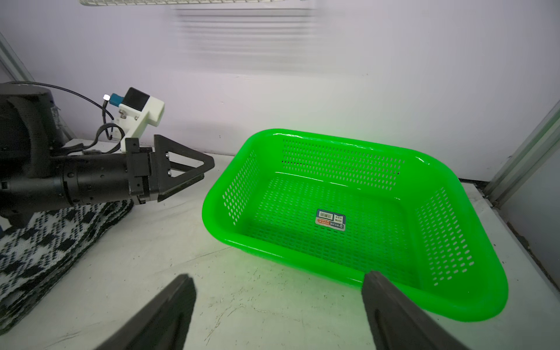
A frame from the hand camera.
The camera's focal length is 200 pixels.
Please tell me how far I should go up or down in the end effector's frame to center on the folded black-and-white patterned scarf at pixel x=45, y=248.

The up/down offset of the folded black-and-white patterned scarf at pixel x=45, y=248 from the tool axis, in the gripper's frame, is 151 millimetres down.

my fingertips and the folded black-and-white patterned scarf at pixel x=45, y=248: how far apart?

Around 430 millimetres to the folded black-and-white patterned scarf at pixel x=45, y=248.

